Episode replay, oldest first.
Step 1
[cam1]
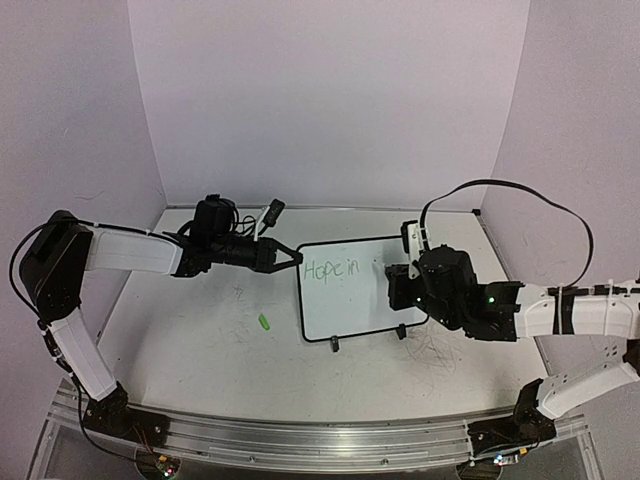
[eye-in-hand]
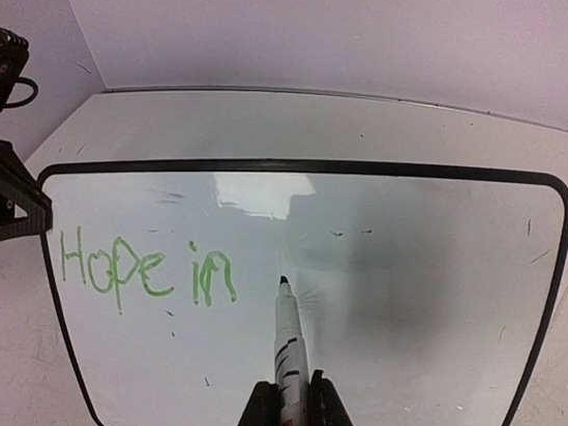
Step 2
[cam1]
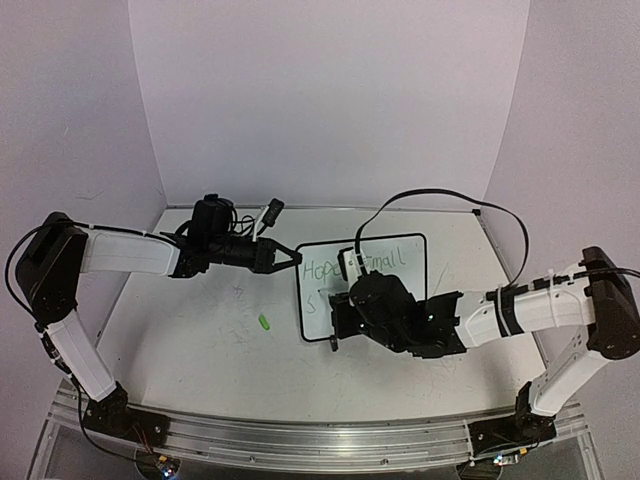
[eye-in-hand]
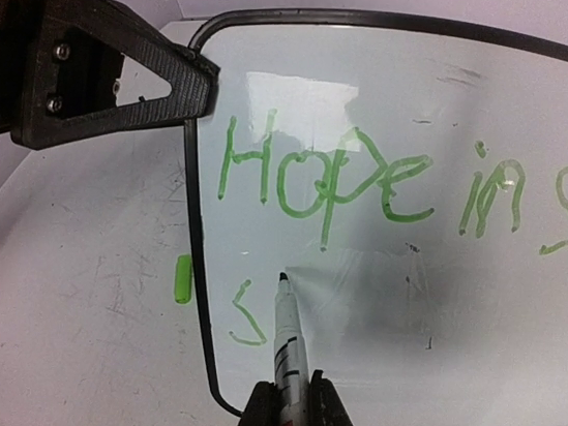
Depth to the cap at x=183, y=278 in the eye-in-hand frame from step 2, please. Close to 29.4 cm.
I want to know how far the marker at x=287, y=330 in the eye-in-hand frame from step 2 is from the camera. Maybe 11.0 cm.
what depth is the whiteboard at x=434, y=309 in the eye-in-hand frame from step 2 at Around 13.5 cm.
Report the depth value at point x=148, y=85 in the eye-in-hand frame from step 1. 74.8 cm from the camera.
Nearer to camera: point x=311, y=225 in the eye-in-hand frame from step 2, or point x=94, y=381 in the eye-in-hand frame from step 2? Point x=311, y=225 in the eye-in-hand frame from step 2 is nearer.
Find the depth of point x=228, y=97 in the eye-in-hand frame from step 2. 13.1 cm.
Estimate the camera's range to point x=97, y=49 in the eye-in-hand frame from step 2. It's about 13.2 cm away.
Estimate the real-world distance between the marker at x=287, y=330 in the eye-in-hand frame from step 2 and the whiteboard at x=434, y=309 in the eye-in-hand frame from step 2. Best guess: 6.6 cm.
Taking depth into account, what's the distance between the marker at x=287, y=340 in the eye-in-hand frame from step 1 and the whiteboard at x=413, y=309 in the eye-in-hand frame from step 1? Around 7.9 cm.
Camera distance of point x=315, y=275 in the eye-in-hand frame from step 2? I'd say 14.5 cm.
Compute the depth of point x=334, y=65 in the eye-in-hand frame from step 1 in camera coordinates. 55.9 cm or so.
